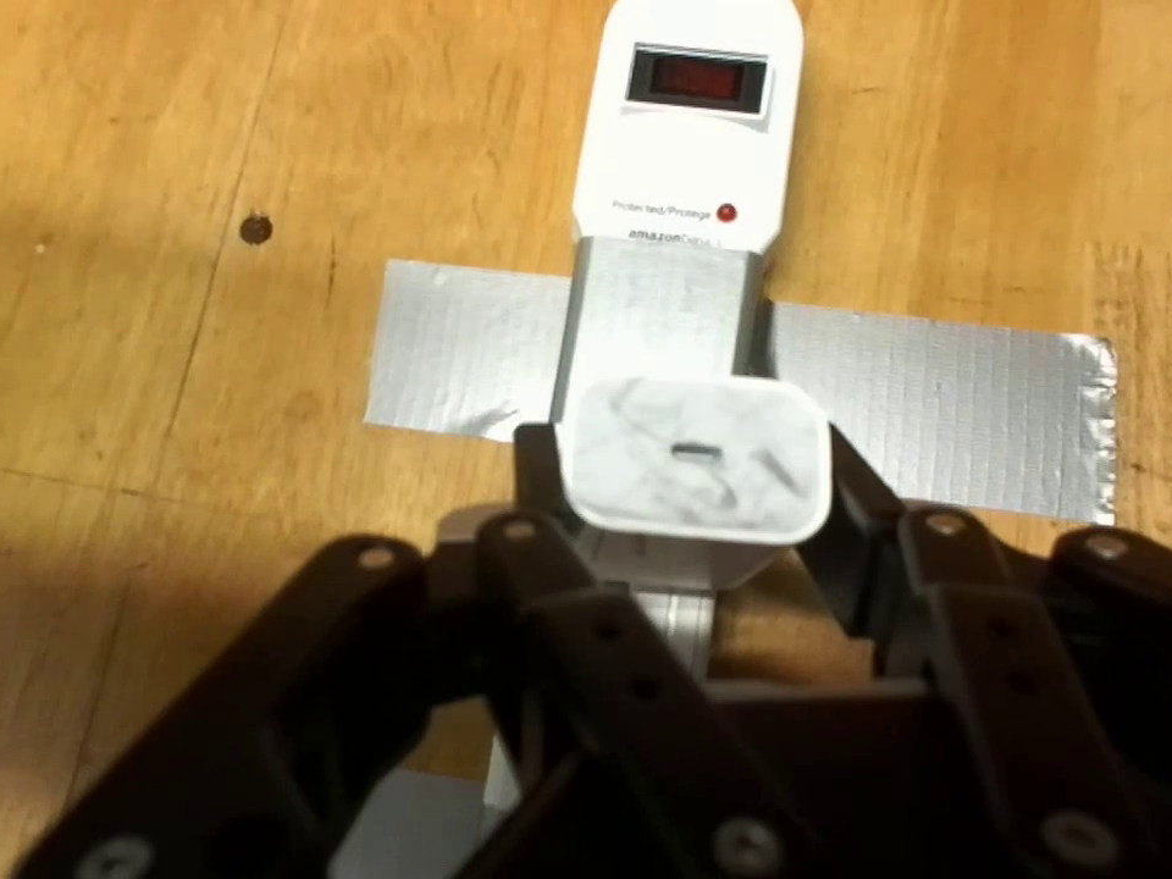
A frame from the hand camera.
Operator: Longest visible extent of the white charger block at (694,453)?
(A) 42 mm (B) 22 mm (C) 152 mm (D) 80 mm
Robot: A
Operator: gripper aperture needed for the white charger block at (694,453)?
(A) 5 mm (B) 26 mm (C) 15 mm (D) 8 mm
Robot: B
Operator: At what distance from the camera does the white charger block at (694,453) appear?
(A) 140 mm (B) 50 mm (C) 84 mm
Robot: A
